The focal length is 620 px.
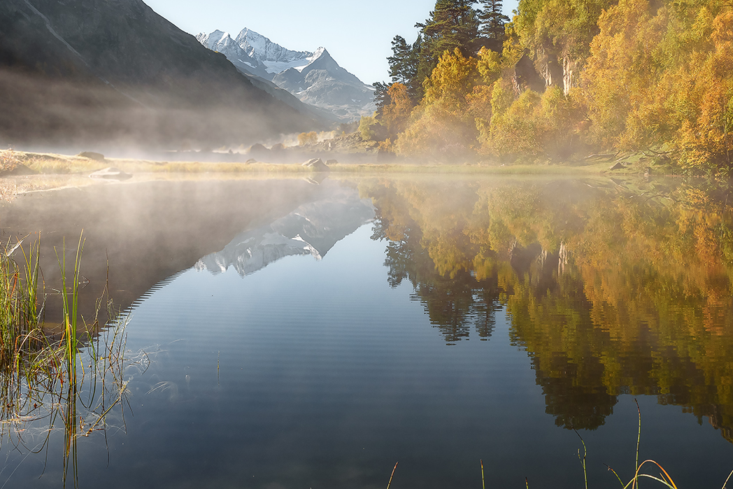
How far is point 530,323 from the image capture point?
1051 centimetres

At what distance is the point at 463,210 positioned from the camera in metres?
28.4

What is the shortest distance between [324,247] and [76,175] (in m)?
43.7

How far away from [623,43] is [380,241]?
48.8 meters

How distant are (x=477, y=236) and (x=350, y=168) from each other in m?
59.9

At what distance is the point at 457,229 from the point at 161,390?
1540 centimetres

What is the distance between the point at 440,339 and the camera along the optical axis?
9.94 metres

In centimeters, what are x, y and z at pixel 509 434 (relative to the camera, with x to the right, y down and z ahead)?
(147, 193, 652)

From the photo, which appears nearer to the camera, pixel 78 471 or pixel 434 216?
pixel 78 471

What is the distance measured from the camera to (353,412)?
7.24m

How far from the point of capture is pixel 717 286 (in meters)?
12.6

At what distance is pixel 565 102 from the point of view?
6439 cm

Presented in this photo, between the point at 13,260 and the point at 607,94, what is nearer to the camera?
the point at 13,260

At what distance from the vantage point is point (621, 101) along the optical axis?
57.0 meters

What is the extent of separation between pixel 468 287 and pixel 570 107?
57382 mm

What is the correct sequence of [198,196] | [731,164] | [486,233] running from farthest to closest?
[731,164], [198,196], [486,233]

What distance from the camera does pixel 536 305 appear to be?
11.6 metres

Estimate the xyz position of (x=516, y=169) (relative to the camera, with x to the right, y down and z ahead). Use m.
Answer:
(15.94, -8.13, 65.31)

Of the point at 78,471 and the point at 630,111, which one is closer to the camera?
the point at 78,471

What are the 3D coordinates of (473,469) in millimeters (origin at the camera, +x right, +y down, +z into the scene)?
(979, 2026, 5807)

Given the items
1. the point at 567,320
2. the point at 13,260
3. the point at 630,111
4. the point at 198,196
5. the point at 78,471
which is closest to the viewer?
the point at 78,471

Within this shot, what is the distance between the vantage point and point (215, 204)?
33.1m

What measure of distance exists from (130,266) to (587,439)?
483 inches
